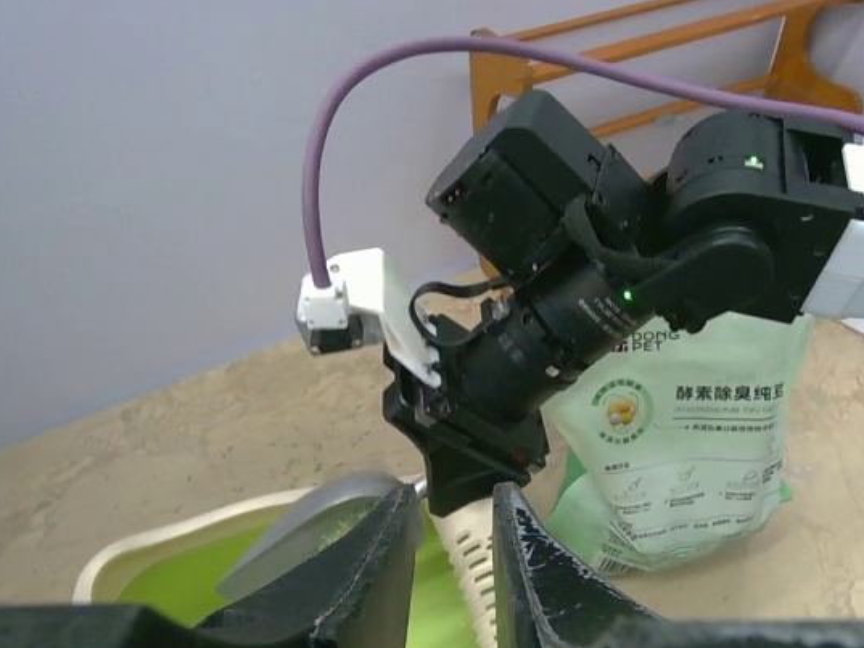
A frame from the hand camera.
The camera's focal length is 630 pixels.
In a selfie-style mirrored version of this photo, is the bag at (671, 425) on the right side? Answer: no
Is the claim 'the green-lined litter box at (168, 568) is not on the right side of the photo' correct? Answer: yes
